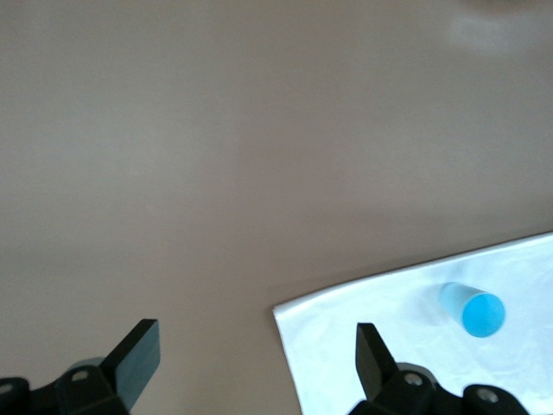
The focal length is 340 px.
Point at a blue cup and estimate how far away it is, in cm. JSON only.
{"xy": [473, 307], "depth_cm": 51.6}
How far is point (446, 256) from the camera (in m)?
0.61
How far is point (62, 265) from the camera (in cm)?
56.8
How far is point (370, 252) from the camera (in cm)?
59.7
